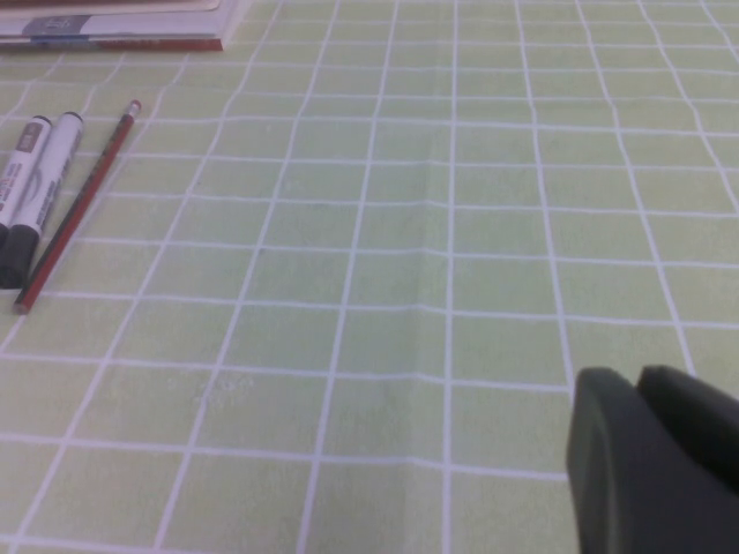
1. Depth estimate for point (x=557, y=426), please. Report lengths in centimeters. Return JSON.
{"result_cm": 26.3}
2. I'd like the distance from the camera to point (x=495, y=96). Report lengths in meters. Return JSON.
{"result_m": 0.456}
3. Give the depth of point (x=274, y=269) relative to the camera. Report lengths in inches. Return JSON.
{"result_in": 13.2}
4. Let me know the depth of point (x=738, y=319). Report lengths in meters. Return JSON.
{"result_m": 0.300}
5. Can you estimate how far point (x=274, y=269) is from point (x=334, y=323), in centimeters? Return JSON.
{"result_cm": 4.8}
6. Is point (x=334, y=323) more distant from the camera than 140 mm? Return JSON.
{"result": true}
